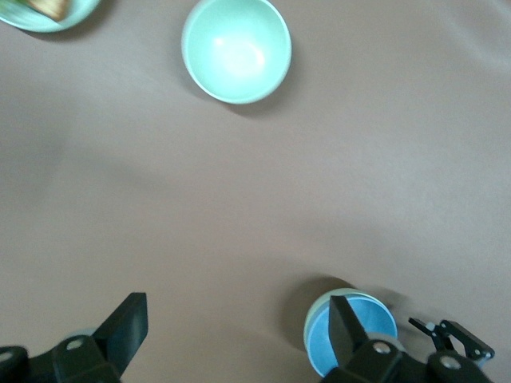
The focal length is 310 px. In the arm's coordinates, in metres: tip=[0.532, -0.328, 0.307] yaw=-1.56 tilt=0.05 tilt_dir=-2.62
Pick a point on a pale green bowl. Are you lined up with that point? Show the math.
Pale green bowl: at (236, 40)
Spot straight below the gripper: (246, 208)
Offset right in the picture ≈ -0.006 m
Offset up in the picture ≈ 0.239 m
Picture right, in the arm's axes = (cos(yaw), sin(yaw)) = (cos(-1.56), sin(-1.56)) = (0.011, -1.000)
Picture up, in the arm's axes = (-sin(yaw), cos(yaw)) = (1.000, 0.011)
Move = offset right × picture right + offset up × picture up = -0.006 × (0.011, -1.000) + 0.239 × (1.000, 0.011) = (0.239, 0.009) m
Target = tip + move = (0.532, -0.328) + (0.239, 0.009) = (0.771, -0.319) m
Distance to move = √(0.239² + 0.009²) = 0.239 m
Lined up (within 0.02 m)? 0.239 ≥ 0.02, so no
